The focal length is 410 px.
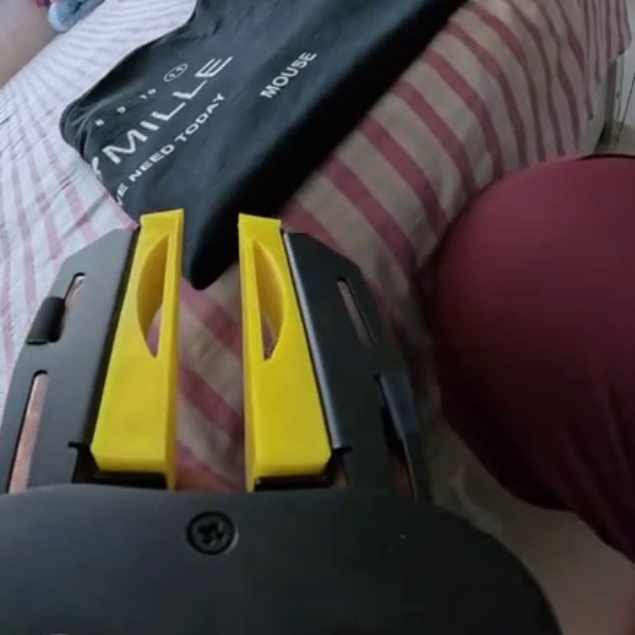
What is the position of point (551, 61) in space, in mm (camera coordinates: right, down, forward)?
(226, -203, 295)

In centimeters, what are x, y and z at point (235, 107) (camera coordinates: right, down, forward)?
(-5.4, -14.9, 26.2)

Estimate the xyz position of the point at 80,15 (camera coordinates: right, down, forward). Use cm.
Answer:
(-91.5, -121.4, 113.6)

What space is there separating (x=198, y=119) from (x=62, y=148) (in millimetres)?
309

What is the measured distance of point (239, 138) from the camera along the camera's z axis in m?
0.24

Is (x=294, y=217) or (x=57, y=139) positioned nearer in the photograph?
(x=294, y=217)

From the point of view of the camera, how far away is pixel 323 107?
22.0cm

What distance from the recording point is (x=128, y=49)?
0.59 metres

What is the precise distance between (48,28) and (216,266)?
2.20 meters

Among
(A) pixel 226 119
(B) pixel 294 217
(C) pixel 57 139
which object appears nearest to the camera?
(B) pixel 294 217

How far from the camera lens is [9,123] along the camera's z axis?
738 mm

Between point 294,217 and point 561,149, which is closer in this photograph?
point 294,217

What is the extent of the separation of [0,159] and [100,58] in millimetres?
311

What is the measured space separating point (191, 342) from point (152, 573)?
18.2cm

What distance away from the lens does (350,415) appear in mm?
79

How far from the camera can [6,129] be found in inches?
28.63

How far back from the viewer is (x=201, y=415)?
0.23 metres

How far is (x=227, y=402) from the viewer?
0.777ft

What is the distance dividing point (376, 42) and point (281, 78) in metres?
0.07

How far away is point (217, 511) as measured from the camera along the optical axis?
0.06 metres

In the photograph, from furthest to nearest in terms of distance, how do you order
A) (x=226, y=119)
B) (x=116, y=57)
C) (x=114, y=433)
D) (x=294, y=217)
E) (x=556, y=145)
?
(x=116, y=57), (x=556, y=145), (x=226, y=119), (x=294, y=217), (x=114, y=433)

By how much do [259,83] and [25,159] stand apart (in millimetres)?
500
